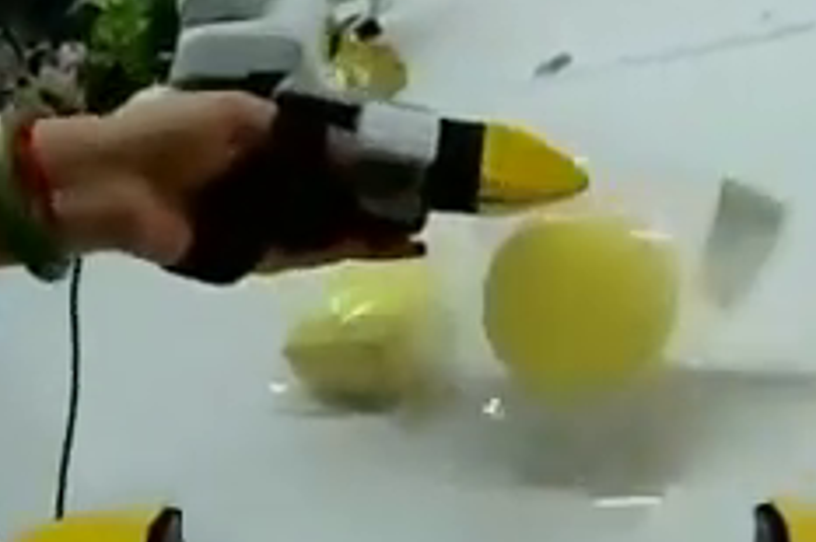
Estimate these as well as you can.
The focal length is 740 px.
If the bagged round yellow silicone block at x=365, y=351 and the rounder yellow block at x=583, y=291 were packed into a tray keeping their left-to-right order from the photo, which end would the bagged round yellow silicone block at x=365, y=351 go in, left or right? left
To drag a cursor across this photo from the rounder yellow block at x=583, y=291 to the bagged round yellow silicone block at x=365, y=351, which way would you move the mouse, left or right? left
